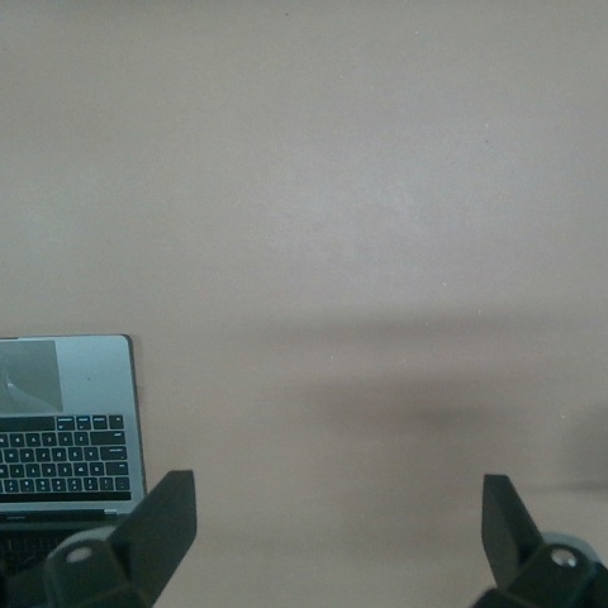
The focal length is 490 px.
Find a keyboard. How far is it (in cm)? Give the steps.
Pixel: (34, 459)
Opposite edges: (48, 415), (50, 500)
Apparent size = sqrt((50 - 48)^2 + (500 - 415)^2) = 85 px
Real size: about 10.2 cm
Distance = focal length * real size / apparent size = 490 * 10.2 / 85 = 58.8 cm
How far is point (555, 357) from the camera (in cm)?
54.2
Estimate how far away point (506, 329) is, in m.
0.540
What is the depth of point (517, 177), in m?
0.522
